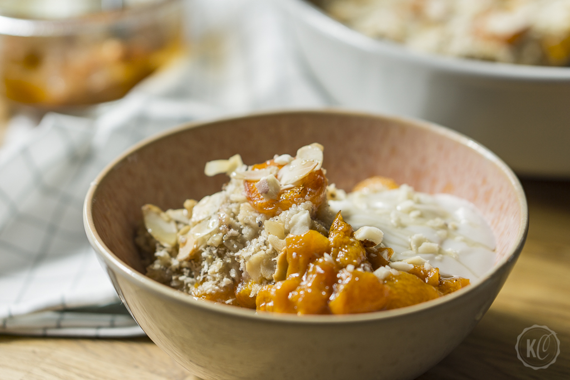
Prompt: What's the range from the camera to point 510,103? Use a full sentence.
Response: Point 510,103 appears at a camera distance of 36cm.

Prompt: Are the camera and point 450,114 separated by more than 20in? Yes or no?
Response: no

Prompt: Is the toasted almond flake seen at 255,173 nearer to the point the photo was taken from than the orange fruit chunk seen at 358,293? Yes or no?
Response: no

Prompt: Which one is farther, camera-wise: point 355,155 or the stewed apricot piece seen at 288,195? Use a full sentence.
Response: Between point 355,155 and the stewed apricot piece seen at 288,195, the object deeper in the scene is point 355,155.

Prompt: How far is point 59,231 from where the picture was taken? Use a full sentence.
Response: From where the picture was taken, point 59,231 is about 36cm away.

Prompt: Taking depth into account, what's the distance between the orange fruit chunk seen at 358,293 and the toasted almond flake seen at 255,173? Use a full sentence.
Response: Taking depth into account, the orange fruit chunk seen at 358,293 and the toasted almond flake seen at 255,173 are 7cm apart.

